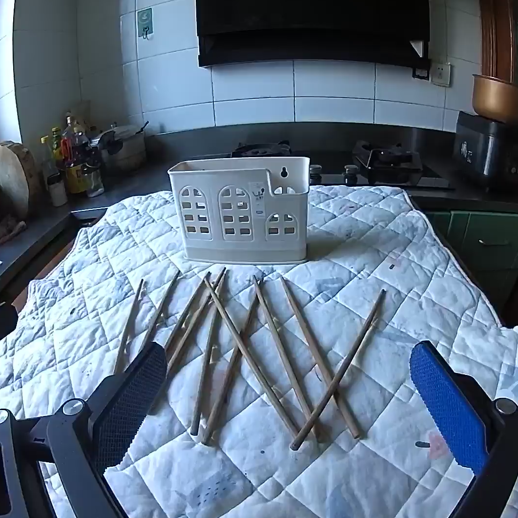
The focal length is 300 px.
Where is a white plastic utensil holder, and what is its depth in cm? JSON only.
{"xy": [241, 208], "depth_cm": 39.7}
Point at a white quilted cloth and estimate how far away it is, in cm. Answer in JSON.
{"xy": [244, 499], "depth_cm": 17.1}
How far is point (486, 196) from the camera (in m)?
0.758
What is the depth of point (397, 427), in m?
0.219
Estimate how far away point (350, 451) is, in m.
0.206
